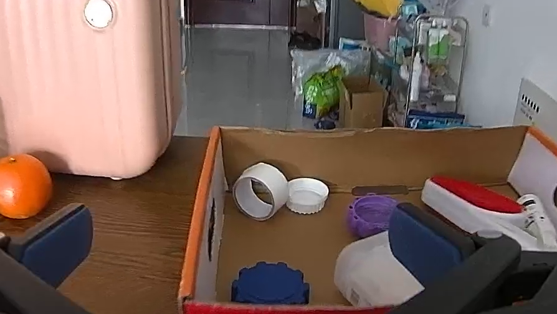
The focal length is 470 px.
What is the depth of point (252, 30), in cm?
466.9
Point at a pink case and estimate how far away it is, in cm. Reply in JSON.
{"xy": [86, 97], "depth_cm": 41.8}
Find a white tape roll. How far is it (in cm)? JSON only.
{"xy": [245, 199], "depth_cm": 40.1}
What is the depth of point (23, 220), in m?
0.387
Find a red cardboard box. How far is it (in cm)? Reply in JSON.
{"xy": [516, 162], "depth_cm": 42.7}
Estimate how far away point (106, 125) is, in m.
0.426
